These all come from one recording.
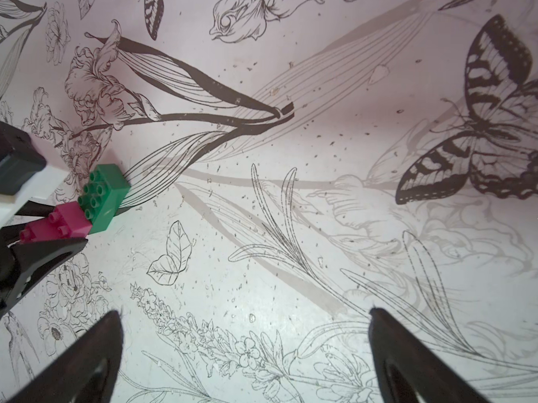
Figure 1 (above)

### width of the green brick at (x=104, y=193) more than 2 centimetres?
Yes.

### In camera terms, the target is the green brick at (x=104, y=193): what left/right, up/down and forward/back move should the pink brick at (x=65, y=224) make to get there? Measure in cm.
Right by 3.7 centimetres, up by 2.7 centimetres and back by 0.1 centimetres.

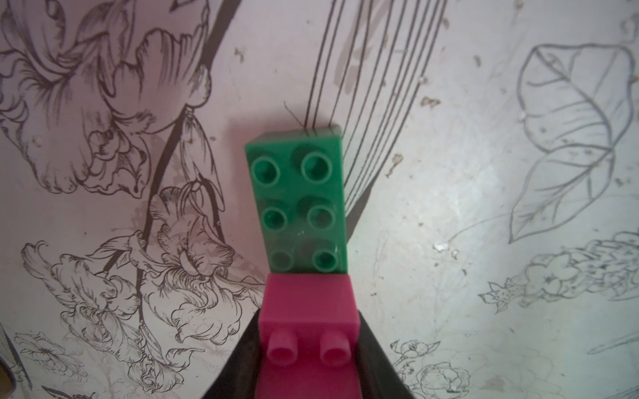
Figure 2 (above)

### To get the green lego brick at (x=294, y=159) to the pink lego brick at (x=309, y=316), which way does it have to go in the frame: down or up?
Down.

